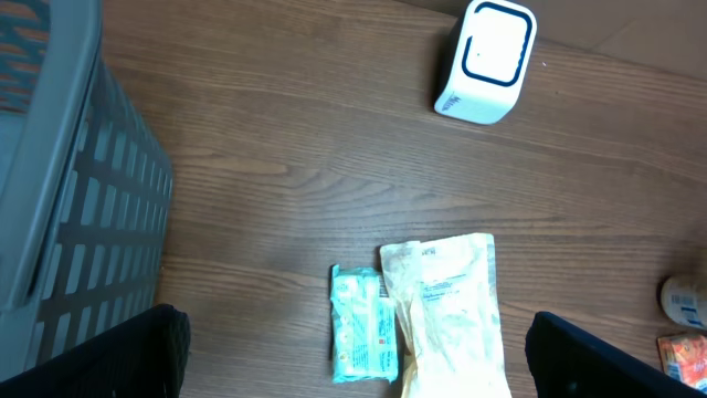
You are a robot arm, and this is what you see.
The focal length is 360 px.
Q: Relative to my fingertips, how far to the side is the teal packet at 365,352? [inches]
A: 0.4 in right
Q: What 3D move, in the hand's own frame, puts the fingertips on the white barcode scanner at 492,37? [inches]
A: 6.2 in right; 2.4 in up; 15.1 in forward
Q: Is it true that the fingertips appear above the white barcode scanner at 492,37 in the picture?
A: no
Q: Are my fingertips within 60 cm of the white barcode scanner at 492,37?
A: yes
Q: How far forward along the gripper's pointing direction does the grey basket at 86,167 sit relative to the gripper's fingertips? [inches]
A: 4.0 in
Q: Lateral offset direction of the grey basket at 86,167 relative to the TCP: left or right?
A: left
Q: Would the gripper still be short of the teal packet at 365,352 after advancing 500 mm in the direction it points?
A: no
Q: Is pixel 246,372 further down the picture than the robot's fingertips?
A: yes
